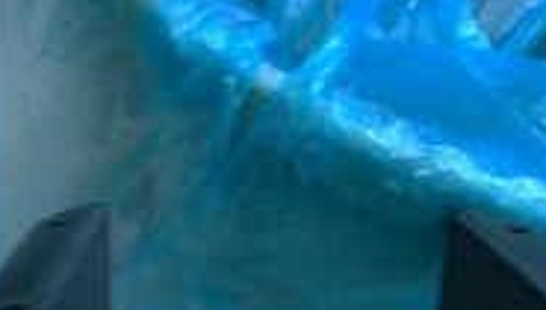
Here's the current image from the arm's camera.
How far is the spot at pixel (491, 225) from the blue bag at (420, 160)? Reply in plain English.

In the real scene, the spot at pixel (491, 225) and the blue bag at (420, 160) are separated by 0.014 m, point to point.

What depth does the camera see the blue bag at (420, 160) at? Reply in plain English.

The depth at the blue bag at (420, 160) is 0.100 m.

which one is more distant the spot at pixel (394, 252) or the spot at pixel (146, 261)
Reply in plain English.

Depth comparison of the spot at pixel (394, 252) and the spot at pixel (146, 261): the farther is the spot at pixel (146, 261).

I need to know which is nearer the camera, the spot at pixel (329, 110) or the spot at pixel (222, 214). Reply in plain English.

Of the spot at pixel (329, 110) and the spot at pixel (222, 214), the camera is closer to the spot at pixel (329, 110).

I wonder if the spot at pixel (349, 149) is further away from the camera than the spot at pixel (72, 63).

no

